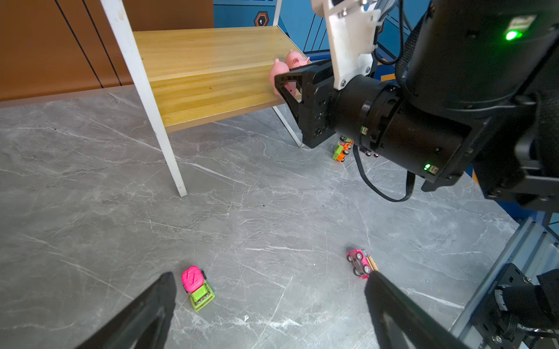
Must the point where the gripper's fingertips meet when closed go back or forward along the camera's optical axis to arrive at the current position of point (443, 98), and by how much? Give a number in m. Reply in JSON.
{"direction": "forward", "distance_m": 0.022}

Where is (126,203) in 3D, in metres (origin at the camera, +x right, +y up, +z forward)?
(-0.247, -0.051, 0.331)

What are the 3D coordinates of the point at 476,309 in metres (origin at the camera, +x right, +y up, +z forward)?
(0.389, -0.247, 0.374)

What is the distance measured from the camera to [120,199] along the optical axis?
33.3cm

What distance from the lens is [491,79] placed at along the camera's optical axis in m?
0.100

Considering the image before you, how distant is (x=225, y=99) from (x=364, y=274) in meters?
0.354

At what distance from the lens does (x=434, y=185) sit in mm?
163

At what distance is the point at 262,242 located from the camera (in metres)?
0.348

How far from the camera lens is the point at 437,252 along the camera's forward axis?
41.7 cm

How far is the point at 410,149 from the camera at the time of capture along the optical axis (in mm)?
155

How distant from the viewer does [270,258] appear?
33.7cm

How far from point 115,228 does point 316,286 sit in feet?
1.106

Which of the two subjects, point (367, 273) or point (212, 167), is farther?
point (212, 167)

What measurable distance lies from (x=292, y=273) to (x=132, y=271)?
245mm

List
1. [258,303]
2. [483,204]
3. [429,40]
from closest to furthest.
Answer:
[429,40] → [258,303] → [483,204]

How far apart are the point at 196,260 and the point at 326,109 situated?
28.4 cm

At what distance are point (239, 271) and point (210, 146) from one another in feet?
0.800

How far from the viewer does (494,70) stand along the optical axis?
0.319 feet

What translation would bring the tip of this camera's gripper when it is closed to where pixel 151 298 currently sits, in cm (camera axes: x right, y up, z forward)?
(-4.6, 0.5, -1.8)

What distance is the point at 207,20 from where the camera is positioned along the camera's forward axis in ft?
1.539

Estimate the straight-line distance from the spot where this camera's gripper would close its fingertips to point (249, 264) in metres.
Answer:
0.253

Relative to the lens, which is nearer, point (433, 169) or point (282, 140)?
point (433, 169)

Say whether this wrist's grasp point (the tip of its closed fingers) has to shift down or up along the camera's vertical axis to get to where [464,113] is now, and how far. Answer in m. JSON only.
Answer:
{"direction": "up", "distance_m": 0.083}

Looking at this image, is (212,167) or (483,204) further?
(483,204)

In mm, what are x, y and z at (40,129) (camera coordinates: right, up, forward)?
(-430, 71, 362)

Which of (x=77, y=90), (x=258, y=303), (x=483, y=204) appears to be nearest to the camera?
(x=258, y=303)

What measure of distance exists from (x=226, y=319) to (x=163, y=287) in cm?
25.3
